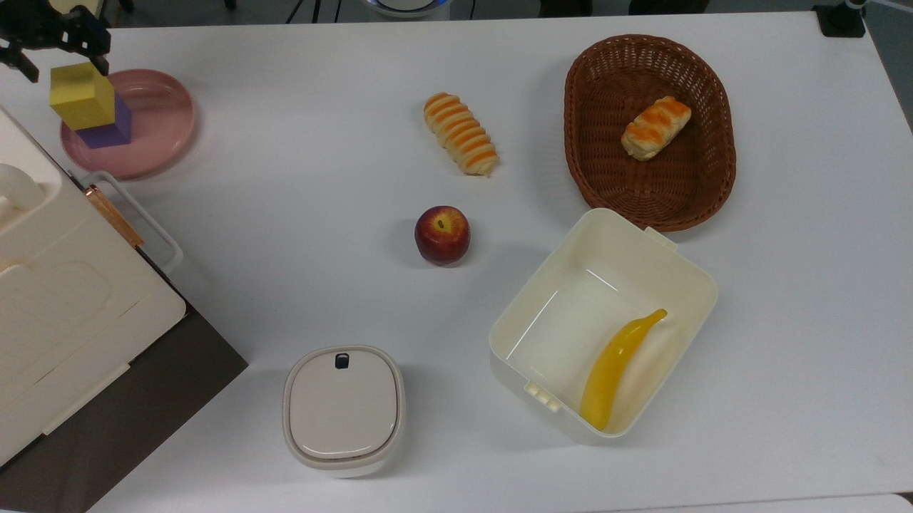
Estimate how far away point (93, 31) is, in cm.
78.1
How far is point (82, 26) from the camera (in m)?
0.762
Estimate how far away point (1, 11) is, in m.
0.698
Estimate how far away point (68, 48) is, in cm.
78.6
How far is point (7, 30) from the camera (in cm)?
72.3
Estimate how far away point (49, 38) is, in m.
0.768
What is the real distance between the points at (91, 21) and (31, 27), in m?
0.068
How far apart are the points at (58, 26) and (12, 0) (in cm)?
6.6
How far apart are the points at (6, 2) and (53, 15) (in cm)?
6.2
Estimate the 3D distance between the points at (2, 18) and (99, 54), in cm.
12.0
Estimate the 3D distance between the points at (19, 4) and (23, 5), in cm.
0.3
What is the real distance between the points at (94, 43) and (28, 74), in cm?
11.9
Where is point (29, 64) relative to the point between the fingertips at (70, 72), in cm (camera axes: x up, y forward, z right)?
0.5, -1.8, -4.2
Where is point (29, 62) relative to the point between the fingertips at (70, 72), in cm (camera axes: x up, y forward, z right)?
0.8, -1.8, -4.3
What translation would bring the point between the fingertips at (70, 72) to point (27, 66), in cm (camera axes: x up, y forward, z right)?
0.1, -2.3, -4.1
